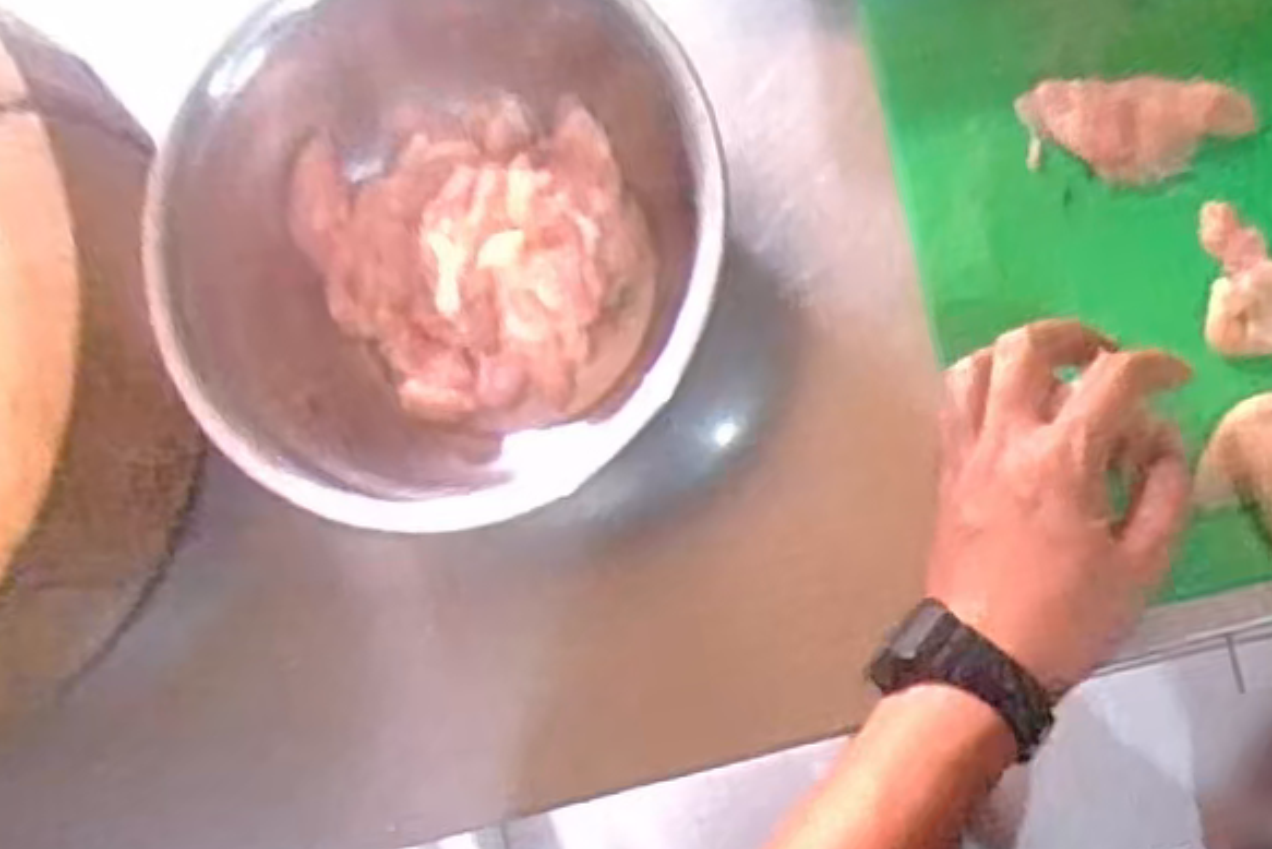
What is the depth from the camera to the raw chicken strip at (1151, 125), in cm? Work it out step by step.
Opposite edges: (1023, 127), (1260, 120)
Actual size across the line of sight: about 9.8 cm
Size in pixels = sqrt((1260 - 1023)^2 + (127 - 120)^2) = 237 px
Focal length: about 1390 px
Distance = focal length * actual size / size in pixels = 1390 * 9.8 / 237 = 57.5 cm
